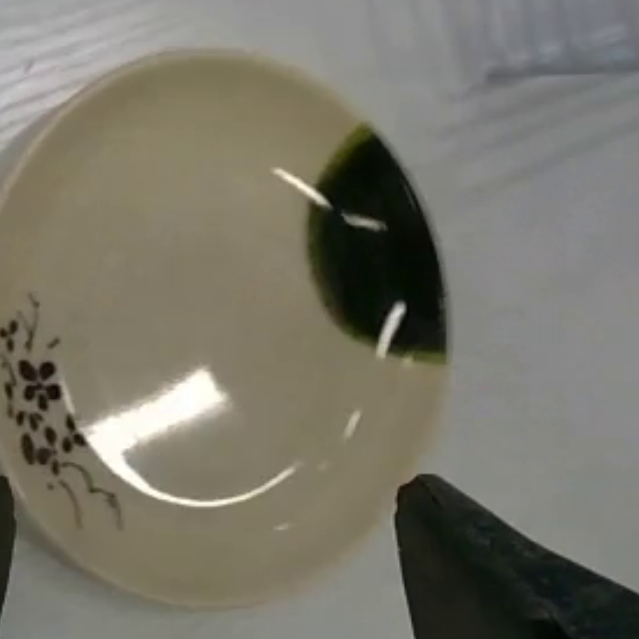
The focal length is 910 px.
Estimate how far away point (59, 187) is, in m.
0.233
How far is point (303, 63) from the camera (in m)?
0.274
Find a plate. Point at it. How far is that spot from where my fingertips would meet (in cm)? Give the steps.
Where the fingertips would meet: at (202, 494), depth ≈ 14.9 cm
Plate: at (210, 335), depth ≈ 26.1 cm
Forward = object depth − fingertip depth = 26.1 − 14.9 = 11.2 cm
Right of the fingertips ≈ -0.2 cm
Down from the fingertips ≈ -3.3 cm
Straight-line distance = √(forward² + right² + down²) = √(11.2² + (-0.2)² + (-3.3)²) = 11.7 cm
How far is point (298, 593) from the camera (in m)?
0.283
